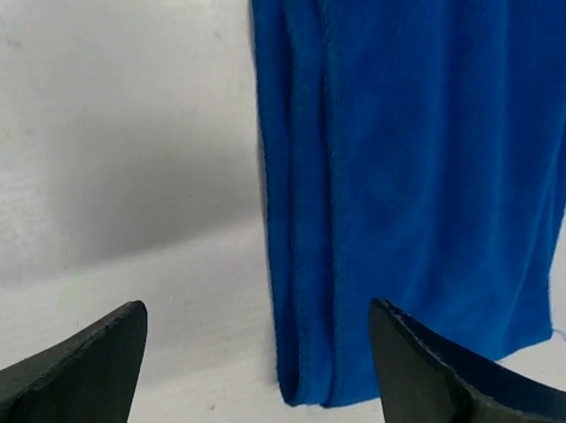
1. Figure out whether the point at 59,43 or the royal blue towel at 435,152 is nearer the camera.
The point at 59,43.
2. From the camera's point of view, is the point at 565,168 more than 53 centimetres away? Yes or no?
No.
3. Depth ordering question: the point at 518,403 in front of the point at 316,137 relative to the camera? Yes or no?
Yes.
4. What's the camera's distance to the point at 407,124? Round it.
~19 centimetres.
